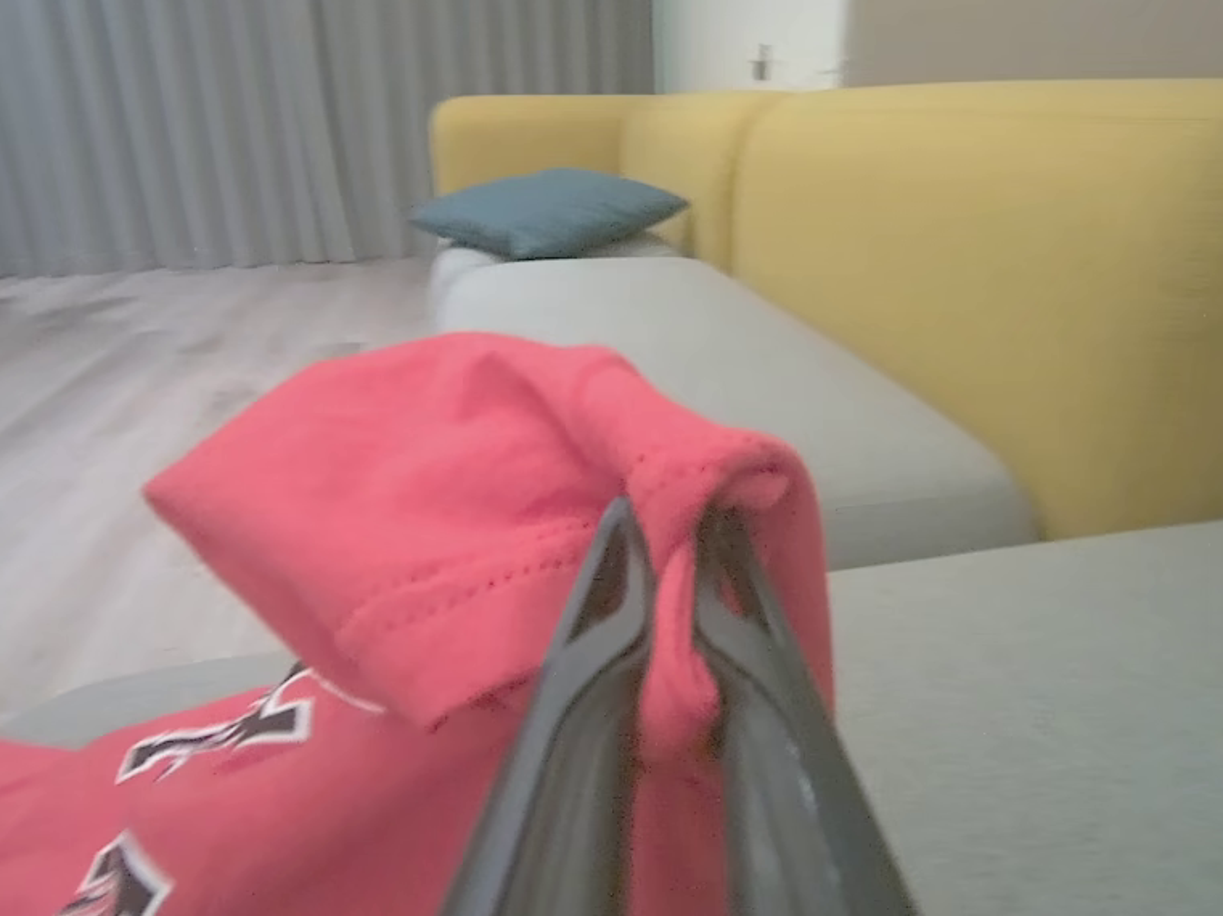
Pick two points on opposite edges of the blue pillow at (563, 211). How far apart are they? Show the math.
Actual span: about 51.9 cm
Edge pixels: (441, 236), (665, 192)
Apparent span = sqrt((665 - 441)^2 + (236 - 192)^2) = 228 px
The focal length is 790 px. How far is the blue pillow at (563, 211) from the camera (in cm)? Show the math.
Depth = focal length * actual span / apparent span = 790 * 51.9 / 228 = 179.8 cm
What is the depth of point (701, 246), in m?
1.835
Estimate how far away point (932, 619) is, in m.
0.459
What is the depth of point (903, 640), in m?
0.438
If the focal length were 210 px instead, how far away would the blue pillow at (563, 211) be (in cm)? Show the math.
Depth = focal length * actual span / apparent span = 210 * 51.9 / 228 = 47.8 cm
